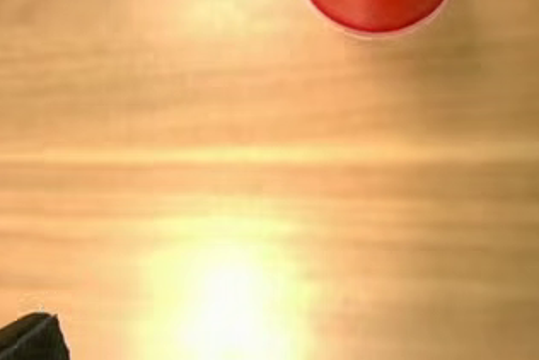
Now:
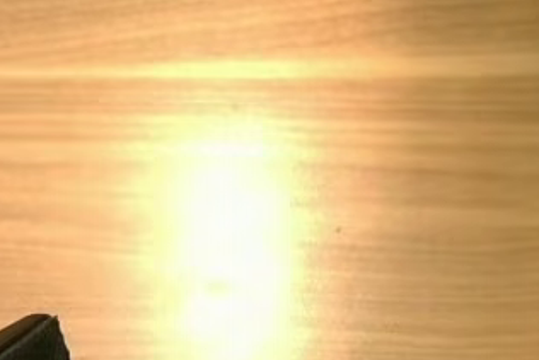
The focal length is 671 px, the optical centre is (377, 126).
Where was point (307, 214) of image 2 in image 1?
[317, 285]
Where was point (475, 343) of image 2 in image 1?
out of view
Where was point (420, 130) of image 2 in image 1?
[421, 210]
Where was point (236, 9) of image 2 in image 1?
[260, 103]
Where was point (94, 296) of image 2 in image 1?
out of view
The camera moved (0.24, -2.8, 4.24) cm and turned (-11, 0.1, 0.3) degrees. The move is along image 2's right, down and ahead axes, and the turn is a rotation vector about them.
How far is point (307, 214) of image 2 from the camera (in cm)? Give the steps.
In image 1: (317, 285)
Lens distortion: small
With the camera's turn undone = (317, 285) rotated by (11, -0.1, -0.3) degrees = (318, 154)
Shift in y = 154 - 214 = -60 px
Pixels from centre = 154 - 126 = 28 px
Depth = (focal length * move down - pixels from centre * move ahead) / shift = (671 * (-2.8) - 28 * 4.24) / (-60) = (-1878.8 - 118.72) / (-60) = -1997.52 / (-60) = 33.3 cm
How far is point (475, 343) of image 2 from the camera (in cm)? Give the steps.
In image 1: out of view, so can't triangulate
Depth by eye ~ 34.3 cm
